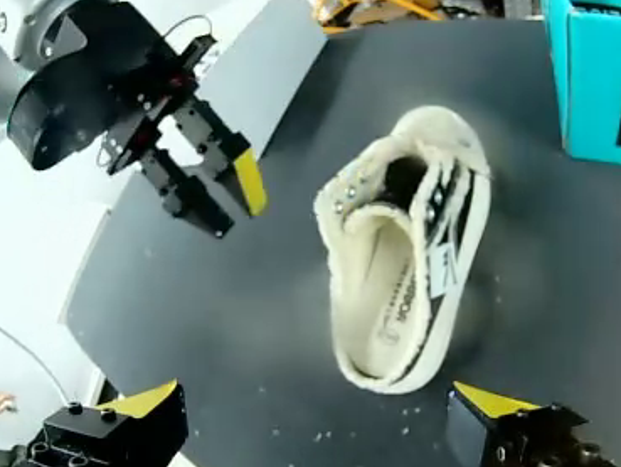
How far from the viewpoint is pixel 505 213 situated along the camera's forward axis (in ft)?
0.916

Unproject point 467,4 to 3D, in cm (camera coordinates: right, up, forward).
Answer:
(70.5, 107.4, 127.7)

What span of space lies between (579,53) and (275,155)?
0.383 meters

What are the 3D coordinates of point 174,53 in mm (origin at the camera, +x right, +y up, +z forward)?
(-88, 118, 198)

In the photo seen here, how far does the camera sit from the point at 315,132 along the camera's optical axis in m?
0.458

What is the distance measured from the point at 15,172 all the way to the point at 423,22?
1.521 meters

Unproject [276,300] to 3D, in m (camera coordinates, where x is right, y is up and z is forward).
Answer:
(-0.034, -0.068, 0.356)

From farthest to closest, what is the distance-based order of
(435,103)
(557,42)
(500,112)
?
1. (435,103)
2. (500,112)
3. (557,42)

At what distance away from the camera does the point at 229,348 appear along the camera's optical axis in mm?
357

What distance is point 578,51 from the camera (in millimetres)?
176

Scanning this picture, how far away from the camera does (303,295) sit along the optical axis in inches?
13.51

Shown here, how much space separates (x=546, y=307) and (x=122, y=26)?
0.355m

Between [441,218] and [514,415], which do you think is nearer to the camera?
[514,415]

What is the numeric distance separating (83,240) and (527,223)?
1375 millimetres

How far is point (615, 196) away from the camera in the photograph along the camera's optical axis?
228 millimetres

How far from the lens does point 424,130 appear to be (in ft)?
0.862

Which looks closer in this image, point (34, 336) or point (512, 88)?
point (512, 88)

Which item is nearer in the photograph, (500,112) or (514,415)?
(514,415)

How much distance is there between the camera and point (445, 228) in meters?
0.236

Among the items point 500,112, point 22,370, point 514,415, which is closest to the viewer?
point 514,415

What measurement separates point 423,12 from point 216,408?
2058 millimetres

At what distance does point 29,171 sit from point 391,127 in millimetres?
1477

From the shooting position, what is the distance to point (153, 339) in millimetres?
426
